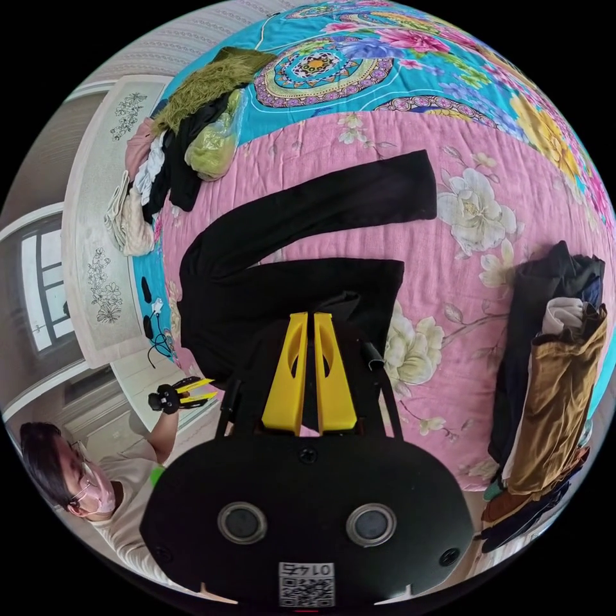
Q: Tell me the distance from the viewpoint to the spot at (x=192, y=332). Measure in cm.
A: 48.4 centimeters from the camera.
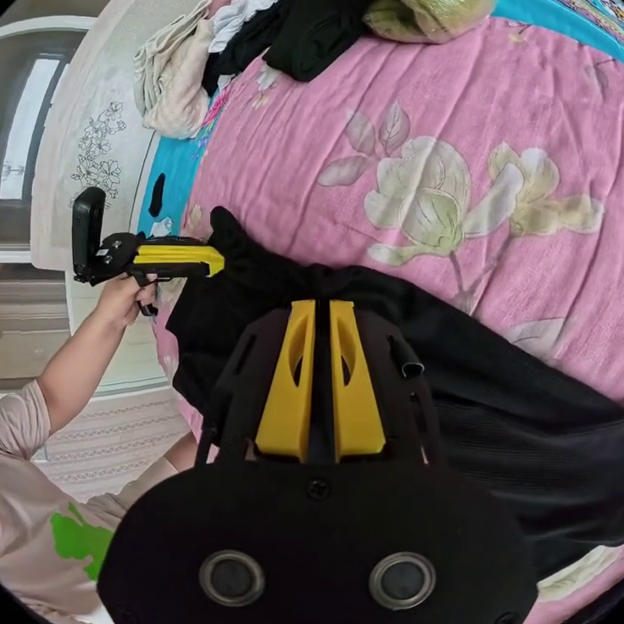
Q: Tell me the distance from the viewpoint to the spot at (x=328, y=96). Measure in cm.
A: 18.2 centimeters from the camera.
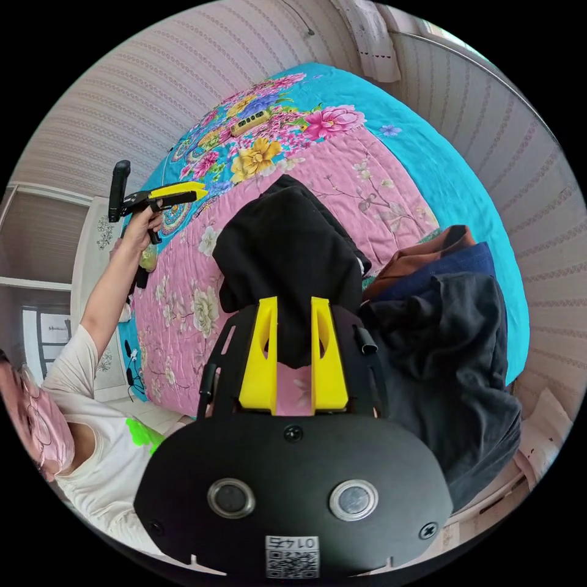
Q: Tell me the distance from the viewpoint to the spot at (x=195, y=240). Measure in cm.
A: 47.3 centimeters from the camera.
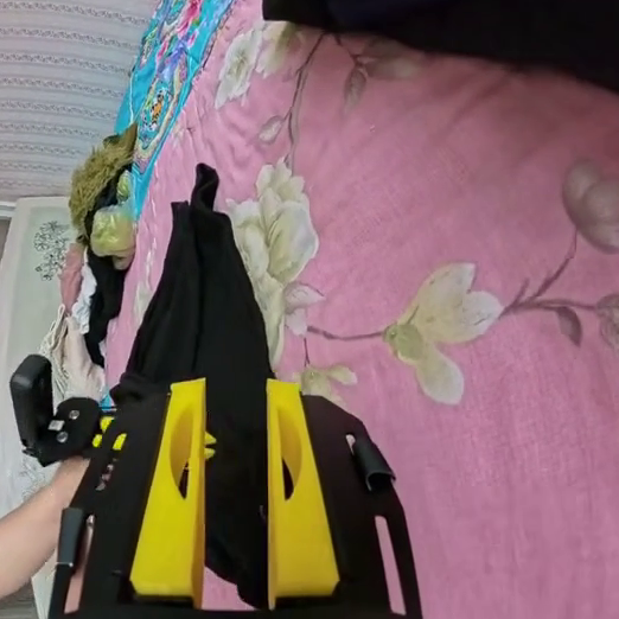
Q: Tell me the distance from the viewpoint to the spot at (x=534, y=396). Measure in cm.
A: 10.2 centimeters from the camera.
